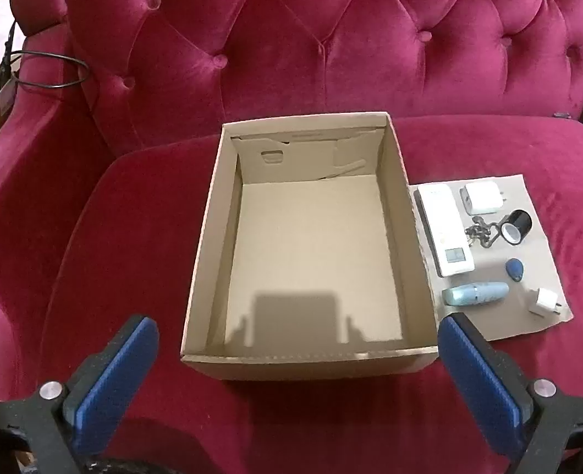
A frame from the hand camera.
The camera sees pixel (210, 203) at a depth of 35.5 cm.
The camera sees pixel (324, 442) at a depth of 30.7 cm.
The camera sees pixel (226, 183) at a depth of 40.6 cm.
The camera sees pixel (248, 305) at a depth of 40.3 cm.
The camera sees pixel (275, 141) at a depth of 44.0 cm.
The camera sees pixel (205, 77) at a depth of 53.2 cm.
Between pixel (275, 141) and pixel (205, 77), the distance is 21.8 cm.
